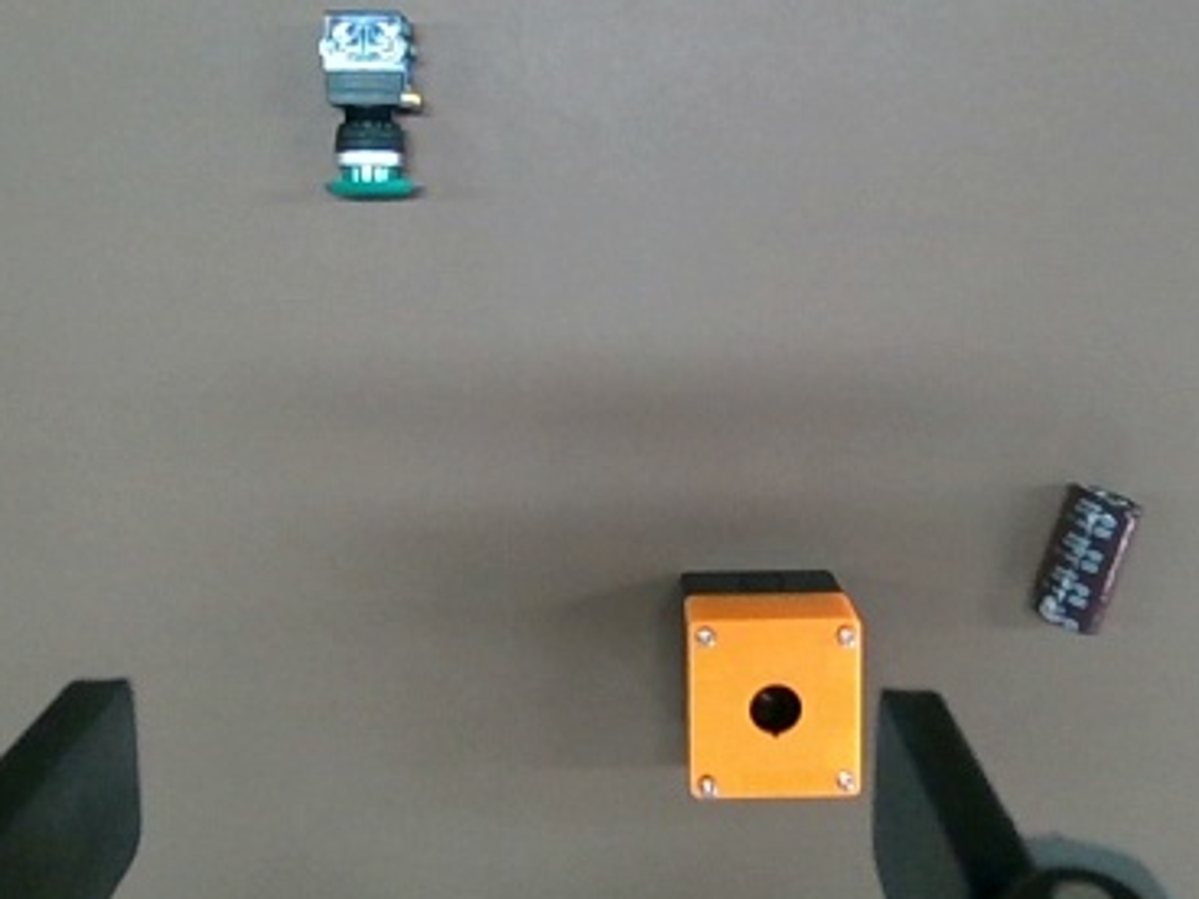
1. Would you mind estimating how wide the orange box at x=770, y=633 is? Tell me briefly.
The estimated width of the orange box at x=770, y=633 is 2.8 inches.
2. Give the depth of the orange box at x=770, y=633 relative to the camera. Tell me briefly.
The camera is separated from the orange box at x=770, y=633 by 20.7 inches.
